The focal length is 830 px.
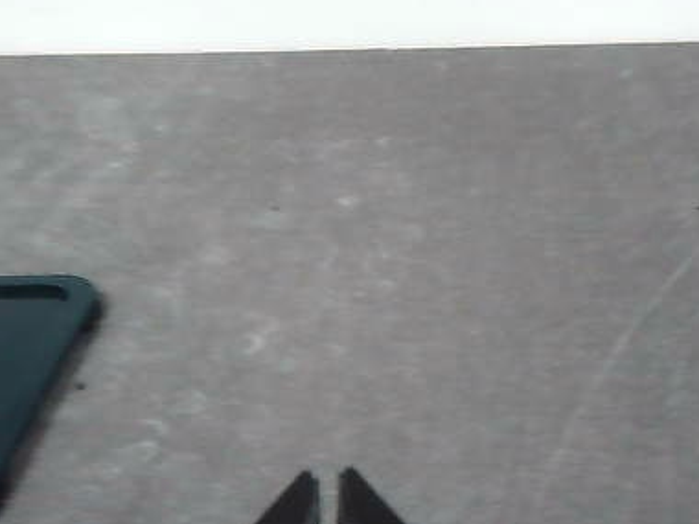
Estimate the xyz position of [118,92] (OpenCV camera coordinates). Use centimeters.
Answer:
(-17.3, -12.7, 62.5)

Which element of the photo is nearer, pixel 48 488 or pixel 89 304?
pixel 48 488

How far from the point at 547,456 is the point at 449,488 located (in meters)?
0.038

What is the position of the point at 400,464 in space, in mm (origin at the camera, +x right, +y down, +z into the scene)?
(18, 71, 286)

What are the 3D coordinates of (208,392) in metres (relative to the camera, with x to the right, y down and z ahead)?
(-0.055, 0.052, 0.323)

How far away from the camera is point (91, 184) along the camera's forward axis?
1.607ft

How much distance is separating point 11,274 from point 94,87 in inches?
10.72

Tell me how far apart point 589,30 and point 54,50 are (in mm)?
442

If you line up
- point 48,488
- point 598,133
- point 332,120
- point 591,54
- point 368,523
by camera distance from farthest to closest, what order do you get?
point 591,54, point 332,120, point 598,133, point 48,488, point 368,523

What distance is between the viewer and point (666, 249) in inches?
15.97

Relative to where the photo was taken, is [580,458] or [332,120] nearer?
[580,458]

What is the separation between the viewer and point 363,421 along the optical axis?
30.6 centimetres

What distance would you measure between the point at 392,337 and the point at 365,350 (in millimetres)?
15

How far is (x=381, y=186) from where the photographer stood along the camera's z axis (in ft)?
1.553

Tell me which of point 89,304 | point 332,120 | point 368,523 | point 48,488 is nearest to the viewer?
point 368,523

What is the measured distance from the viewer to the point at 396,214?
444 millimetres

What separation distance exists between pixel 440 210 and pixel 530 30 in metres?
0.294

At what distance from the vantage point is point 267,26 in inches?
27.09

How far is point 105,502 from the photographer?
27.5cm

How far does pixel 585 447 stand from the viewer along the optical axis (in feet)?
0.955

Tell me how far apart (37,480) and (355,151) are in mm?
297

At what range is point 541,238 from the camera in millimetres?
418

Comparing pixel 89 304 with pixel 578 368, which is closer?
pixel 578 368
